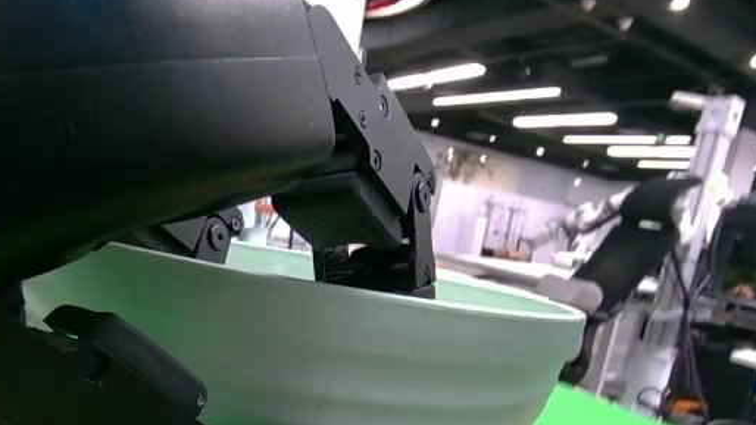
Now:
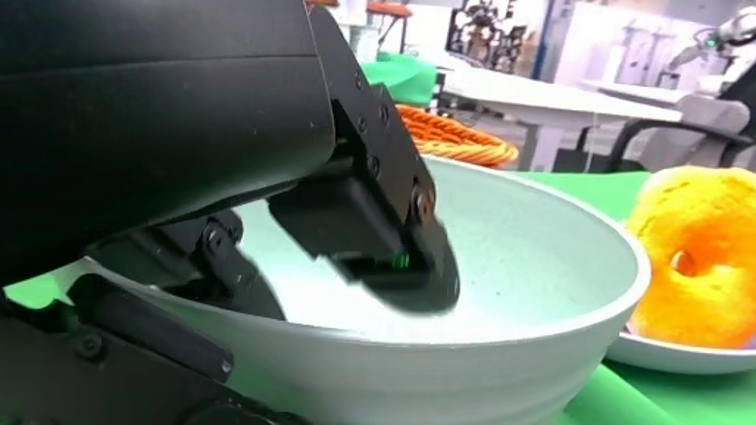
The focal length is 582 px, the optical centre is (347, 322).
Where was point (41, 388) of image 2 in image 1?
on the gripper
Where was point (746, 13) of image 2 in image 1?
[585, 208]
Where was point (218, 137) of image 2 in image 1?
on the gripper
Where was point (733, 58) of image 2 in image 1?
[579, 239]
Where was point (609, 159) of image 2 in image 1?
hidden
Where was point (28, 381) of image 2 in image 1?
on the gripper
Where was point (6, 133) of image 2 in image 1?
on the gripper
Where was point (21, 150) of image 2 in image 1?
on the gripper
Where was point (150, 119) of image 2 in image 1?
on the gripper
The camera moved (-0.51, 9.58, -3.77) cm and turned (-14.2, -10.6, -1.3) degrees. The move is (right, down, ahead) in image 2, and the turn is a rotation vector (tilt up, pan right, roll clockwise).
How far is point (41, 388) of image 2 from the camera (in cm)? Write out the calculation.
Match in image 1: it moves with the camera, so can't triangulate
Estimated depth ≈ 8.7 cm
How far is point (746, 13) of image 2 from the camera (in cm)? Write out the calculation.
Match in image 1: (585, 208)
Lens distortion: too large to triangulate
Estimated depth ≈ 197.1 cm
